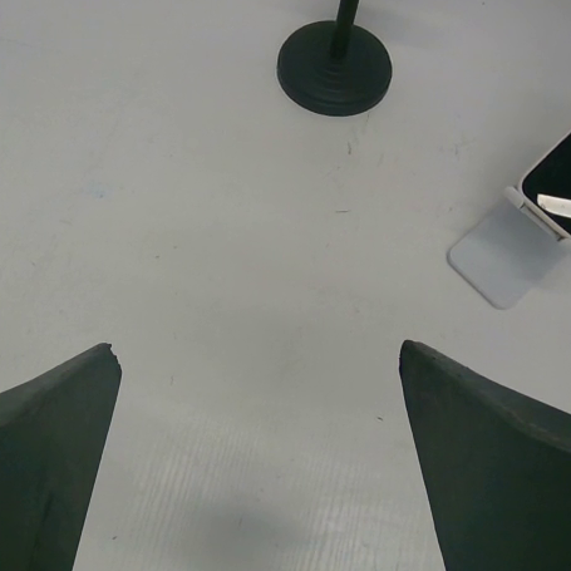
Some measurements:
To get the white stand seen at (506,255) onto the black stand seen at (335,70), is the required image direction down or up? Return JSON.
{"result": "up"}
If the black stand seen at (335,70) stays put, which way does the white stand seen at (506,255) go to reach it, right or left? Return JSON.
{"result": "left"}
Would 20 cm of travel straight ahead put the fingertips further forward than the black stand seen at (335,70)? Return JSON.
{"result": false}
